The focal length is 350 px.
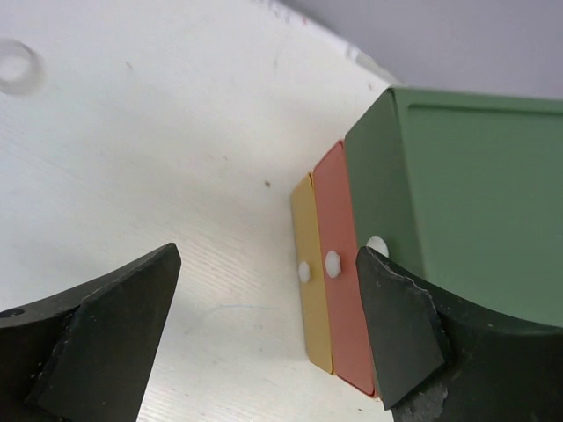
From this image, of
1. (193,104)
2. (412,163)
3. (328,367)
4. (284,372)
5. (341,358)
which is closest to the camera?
(412,163)

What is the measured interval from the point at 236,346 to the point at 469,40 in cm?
45.2

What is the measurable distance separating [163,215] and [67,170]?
106 millimetres

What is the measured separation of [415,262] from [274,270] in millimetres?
217

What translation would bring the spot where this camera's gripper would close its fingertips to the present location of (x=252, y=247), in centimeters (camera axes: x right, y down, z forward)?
(-2.5, 1.8, 22.9)

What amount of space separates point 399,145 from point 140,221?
0.272 metres

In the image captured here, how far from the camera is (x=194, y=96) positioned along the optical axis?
15.76 inches

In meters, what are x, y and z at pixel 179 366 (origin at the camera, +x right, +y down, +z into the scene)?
(-0.100, 0.147, 0.335)

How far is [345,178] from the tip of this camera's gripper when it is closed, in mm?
126

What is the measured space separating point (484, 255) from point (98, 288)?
0.612 feet

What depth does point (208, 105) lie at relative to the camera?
1.318 ft

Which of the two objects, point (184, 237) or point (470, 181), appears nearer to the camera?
point (470, 181)

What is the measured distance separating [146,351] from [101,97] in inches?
13.64

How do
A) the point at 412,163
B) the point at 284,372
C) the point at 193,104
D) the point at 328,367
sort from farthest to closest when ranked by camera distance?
1. the point at 193,104
2. the point at 284,372
3. the point at 328,367
4. the point at 412,163

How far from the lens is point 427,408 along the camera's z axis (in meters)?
0.082

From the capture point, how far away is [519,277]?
190mm

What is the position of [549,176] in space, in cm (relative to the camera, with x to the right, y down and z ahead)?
(16.6, -2.5, 21.2)

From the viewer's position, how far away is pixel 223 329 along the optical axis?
353 millimetres

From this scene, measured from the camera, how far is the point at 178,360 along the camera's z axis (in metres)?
0.336

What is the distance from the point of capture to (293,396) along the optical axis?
355mm

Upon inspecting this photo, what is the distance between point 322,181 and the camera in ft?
0.991

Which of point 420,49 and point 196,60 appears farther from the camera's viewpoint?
point 420,49

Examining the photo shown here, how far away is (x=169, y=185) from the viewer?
1.215 ft

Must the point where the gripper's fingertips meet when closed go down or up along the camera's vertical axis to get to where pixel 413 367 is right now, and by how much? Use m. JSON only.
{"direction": "down", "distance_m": 0.023}

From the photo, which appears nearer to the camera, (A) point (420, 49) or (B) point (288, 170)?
(B) point (288, 170)

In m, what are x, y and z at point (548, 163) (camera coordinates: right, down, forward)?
(0.167, -0.033, 0.214)

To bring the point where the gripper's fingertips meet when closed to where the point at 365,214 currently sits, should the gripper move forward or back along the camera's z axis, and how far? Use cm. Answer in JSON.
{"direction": "forward", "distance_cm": 7.6}
